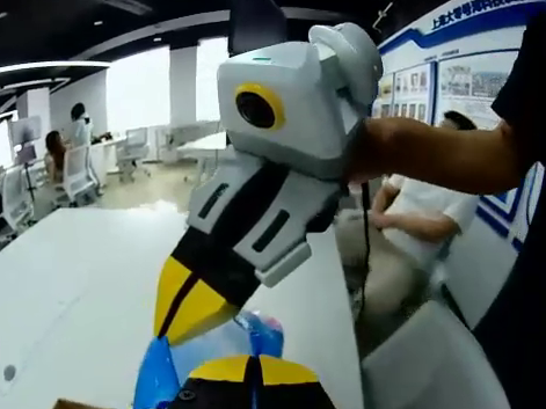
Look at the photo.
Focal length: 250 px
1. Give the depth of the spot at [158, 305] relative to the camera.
4.6 inches.
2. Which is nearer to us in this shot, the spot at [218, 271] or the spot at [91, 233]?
The spot at [218, 271].
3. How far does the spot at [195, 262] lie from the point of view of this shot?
4.9 inches.
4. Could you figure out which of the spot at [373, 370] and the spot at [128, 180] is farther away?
The spot at [128, 180].
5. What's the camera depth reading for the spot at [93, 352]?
10.6 inches.
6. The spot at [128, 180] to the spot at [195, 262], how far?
170.6 inches.
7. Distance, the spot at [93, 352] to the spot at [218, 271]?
14.6 inches.
